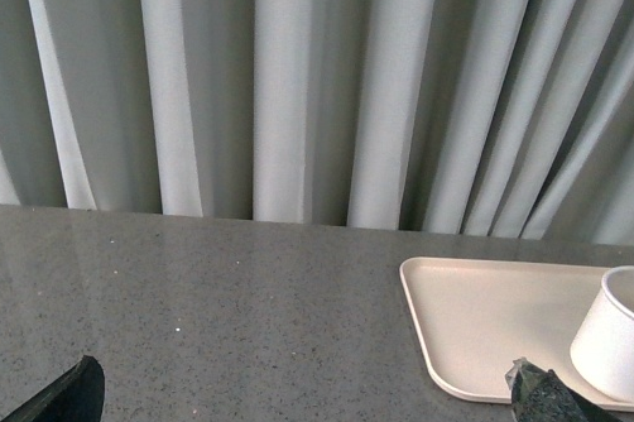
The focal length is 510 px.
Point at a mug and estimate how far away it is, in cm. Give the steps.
Pixel: (622, 340)
Edges: (616, 268), (616, 399)
Span in pixels = 399 − 268 = 131 px
Physical span ≈ 11.2 cm
Distance from the camera = focal length × physical span ÷ span in pixels = 510 × 11.2 ÷ 131 = 43.6 cm
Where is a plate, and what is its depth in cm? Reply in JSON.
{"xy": [486, 326], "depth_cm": 50.3}
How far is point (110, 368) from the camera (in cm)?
44.1
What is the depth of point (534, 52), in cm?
52.2
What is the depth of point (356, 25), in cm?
57.3
